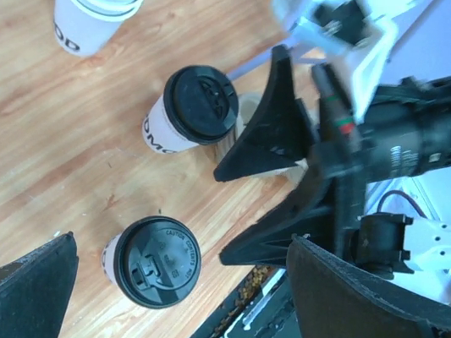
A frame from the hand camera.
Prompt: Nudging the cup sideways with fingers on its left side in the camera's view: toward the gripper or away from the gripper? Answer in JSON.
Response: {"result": "toward the gripper"}

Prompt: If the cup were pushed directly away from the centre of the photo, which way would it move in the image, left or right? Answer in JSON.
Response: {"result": "left"}

